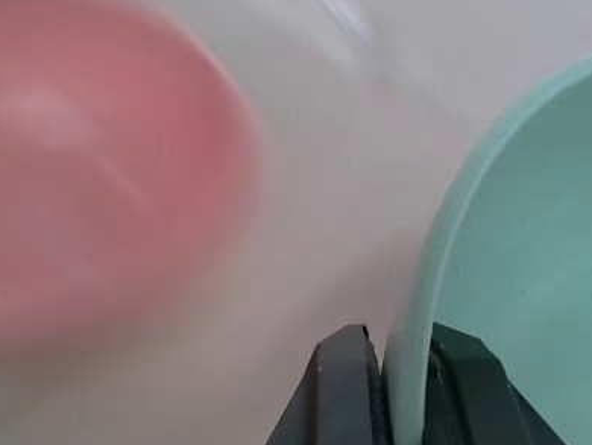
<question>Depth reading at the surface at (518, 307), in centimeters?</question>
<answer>11.6</answer>
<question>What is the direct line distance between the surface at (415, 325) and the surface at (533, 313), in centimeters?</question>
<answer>5.9</answer>
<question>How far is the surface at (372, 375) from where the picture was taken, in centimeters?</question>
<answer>7.1</answer>
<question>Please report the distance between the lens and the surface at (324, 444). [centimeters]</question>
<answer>6.1</answer>
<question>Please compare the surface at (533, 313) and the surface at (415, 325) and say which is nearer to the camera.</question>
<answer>surface at (415, 325)</answer>
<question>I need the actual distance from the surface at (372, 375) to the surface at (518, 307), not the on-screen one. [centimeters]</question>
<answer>5.7</answer>
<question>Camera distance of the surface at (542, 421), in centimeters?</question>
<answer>6.3</answer>
